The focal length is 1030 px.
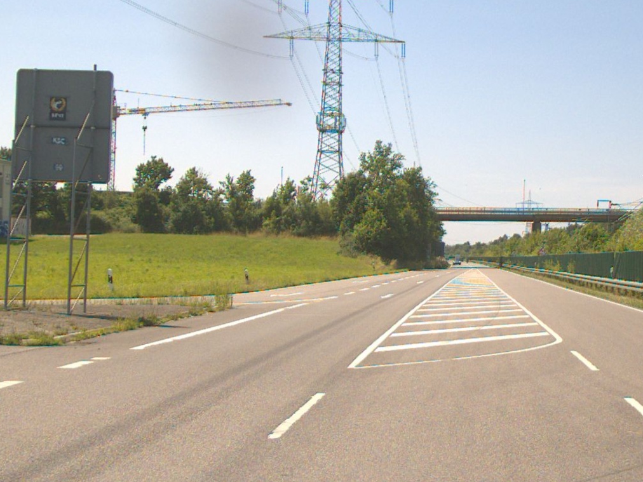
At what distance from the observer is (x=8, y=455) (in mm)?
8261

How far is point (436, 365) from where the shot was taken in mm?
14841

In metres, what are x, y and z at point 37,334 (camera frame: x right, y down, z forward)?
(-4.87, 1.55, 18.31)

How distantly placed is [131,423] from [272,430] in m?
1.41

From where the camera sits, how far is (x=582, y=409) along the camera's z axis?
1041 centimetres

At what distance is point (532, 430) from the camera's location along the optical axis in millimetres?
9116

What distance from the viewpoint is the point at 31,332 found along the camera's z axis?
62.1ft

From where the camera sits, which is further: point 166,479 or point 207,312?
point 207,312

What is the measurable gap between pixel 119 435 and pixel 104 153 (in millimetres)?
16355

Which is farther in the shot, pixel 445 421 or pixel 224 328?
pixel 224 328

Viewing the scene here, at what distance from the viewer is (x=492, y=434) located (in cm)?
899

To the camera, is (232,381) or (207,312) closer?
(232,381)

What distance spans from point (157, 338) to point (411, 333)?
510 cm

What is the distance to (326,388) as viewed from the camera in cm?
1224

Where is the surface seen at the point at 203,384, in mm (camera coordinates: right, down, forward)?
(-1424, 1665, 12661)

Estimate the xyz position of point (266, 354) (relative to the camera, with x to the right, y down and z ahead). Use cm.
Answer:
(-86, 174, 1659)

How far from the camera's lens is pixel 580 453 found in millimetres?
8013

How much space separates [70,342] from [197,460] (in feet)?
36.7

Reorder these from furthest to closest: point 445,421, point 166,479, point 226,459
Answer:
1. point 445,421
2. point 226,459
3. point 166,479

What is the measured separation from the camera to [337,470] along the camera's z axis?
7498 mm

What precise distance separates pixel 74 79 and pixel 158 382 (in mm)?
13633

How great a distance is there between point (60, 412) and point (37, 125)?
15665 mm

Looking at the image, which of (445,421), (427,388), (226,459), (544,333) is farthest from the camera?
(544,333)
